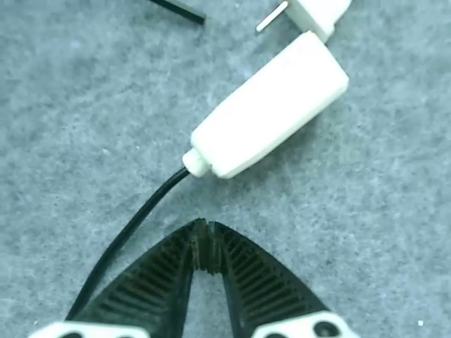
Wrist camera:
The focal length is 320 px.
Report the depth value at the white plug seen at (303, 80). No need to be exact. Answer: around 9 centimeters
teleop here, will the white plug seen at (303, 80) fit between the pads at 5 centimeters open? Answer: yes
